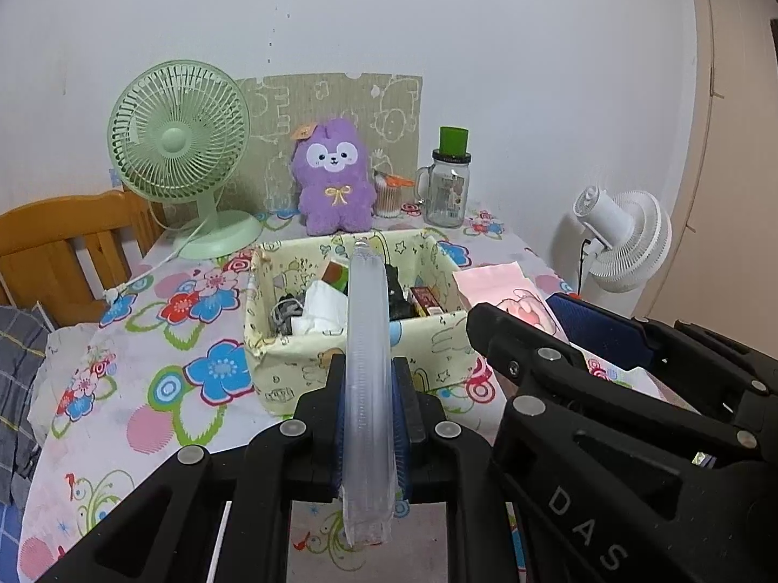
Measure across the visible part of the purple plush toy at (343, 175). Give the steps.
Real size ≈ 12.0 cm
Edge pixels: (301, 184), (367, 171)
Apparent size = √((367 - 301)² + (184 - 171)²) = 67 px
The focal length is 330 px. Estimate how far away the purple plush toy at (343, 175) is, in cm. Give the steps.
Depth = focal length × real size / apparent size = 330 × 12.0 / 67 = 59.1 cm
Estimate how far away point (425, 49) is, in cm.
54.7
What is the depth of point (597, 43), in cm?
54.7
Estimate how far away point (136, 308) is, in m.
0.396
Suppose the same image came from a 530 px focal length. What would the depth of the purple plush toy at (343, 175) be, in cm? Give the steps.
Depth = focal length × real size / apparent size = 530 × 12.0 / 67 = 94.9 cm
